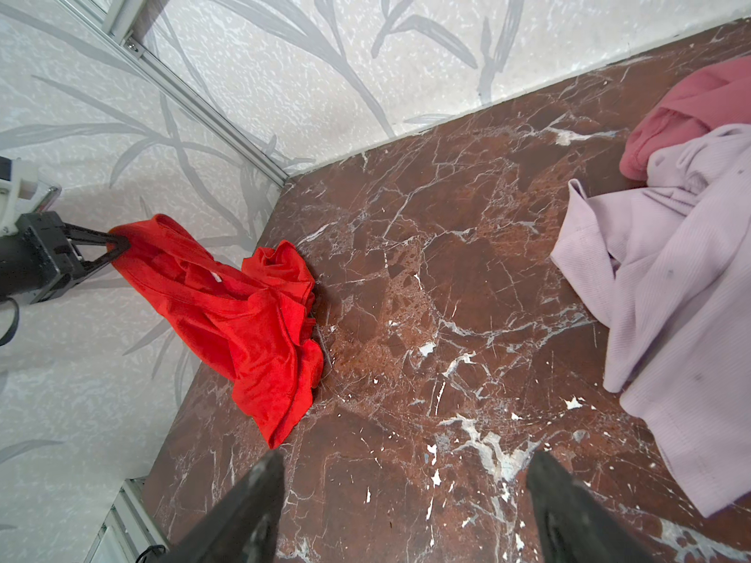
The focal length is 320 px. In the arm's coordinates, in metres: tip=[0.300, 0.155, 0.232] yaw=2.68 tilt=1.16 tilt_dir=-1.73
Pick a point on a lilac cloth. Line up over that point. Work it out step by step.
Lilac cloth: pixel (719, 272)
Going straight down, the gripper lands at: (558, 492)
Gap right in the image ≈ 0.135 m
Gap up in the image ≈ 0.099 m
Image right, in the arm's axes = (cos(yaw), sin(yaw)) = (cos(2.68), sin(2.68)) = (-0.895, 0.445)
Image up, in the arm's axes = (-sin(yaw), cos(yaw)) = (-0.445, -0.895)
Move = gap right · image right + gap up · image up = 0.135 · (-0.895, 0.445) + 0.099 · (-0.445, -0.895) = (-0.165, -0.029) m
Goal = tip + move = (0.300, 0.155) + (-0.165, -0.029) = (0.135, 0.126) m
Distance to move = √((-0.165)² + (-0.029)²) = 0.168 m
Already lined up (within 0.02 m)? 0.168 ≥ 0.02, so no
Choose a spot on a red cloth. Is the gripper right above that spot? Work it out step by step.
Red cloth: pixel (235, 317)
Going straight down, the gripper lands at: (558, 492)
Gap right in the image ≈ -0.354 m
Gap up in the image ≈ 0.207 m
Image right, in the arm's axes = (cos(yaw), sin(yaw)) = (cos(2.68), sin(2.68)) = (-0.895, 0.445)
Image up, in the arm's axes = (-sin(yaw), cos(yaw)) = (-0.445, -0.895)
Move = gap right · image right + gap up · image up = -0.354 · (-0.895, 0.445) + 0.207 · (-0.445, -0.895) = (0.225, -0.343) m
Goal = tip + move = (0.300, 0.155) + (0.225, -0.343) = (0.525, -0.188) m
Distance to move = √(0.225² + (-0.343)²) = 0.410 m
Lined up (within 0.02 m)? 0.410 ≥ 0.02, so no
